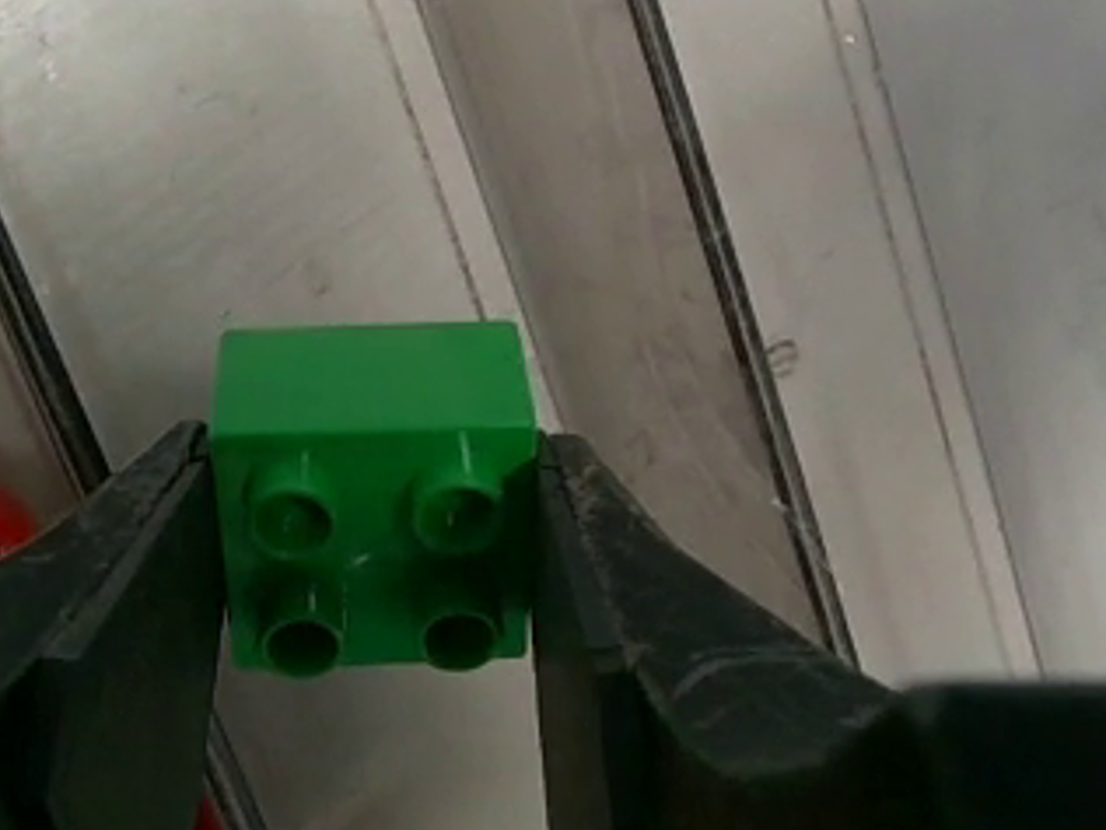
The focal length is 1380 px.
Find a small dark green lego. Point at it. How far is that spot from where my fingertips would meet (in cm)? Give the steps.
Where the fingertips would meet: pixel (379, 462), depth ≈ 14.9 cm
Small dark green lego: pixel (372, 450), depth ≈ 13.1 cm
Ahead = object depth − fingertip depth = 13.1 − 14.9 = -1.8 cm
Right of the fingertips ≈ 0.0 cm
Down from the fingertips ≈ -0.3 cm
Straight-line distance = √(ahead² + right² + down²) = √((-1.8)² + 0.0² + (-0.3)²) = 1.8 cm
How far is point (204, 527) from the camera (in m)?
0.128
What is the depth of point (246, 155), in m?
0.205
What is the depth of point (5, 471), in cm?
19.6
